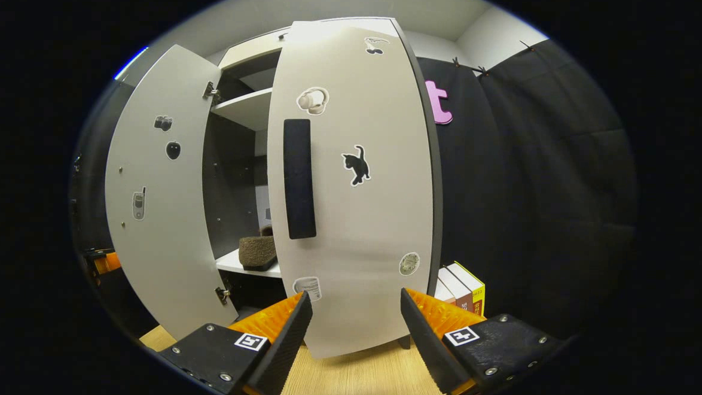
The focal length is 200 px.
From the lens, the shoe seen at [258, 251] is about 34.2 centimeters away.
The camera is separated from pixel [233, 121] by 49.2 centimeters.
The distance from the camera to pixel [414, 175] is 32.0 centimeters.
